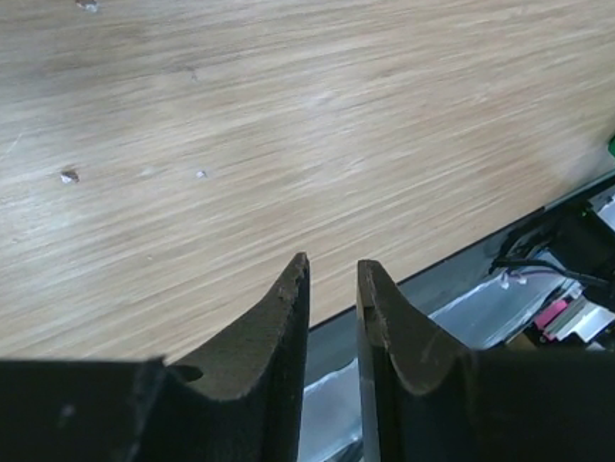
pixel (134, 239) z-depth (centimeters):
20.3
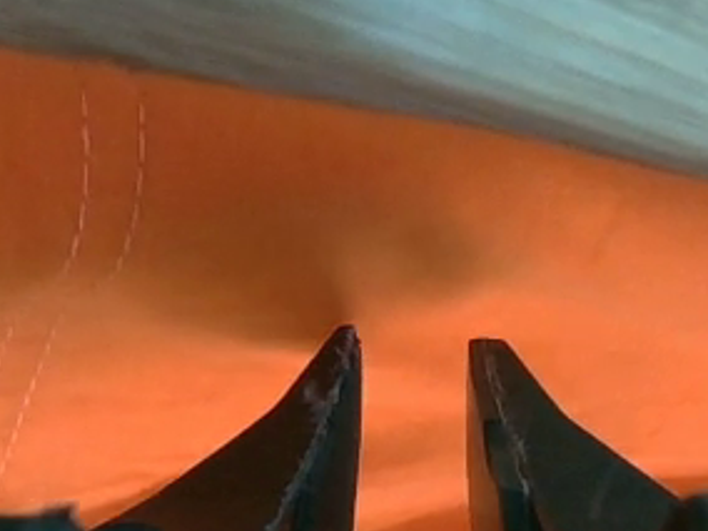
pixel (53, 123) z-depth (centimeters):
11.6
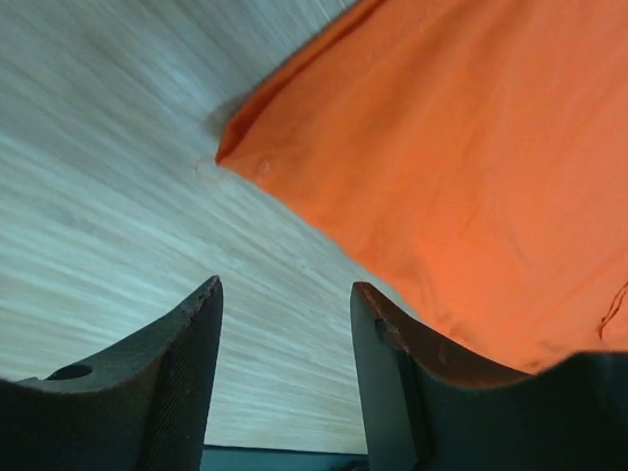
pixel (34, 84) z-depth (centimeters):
11.5
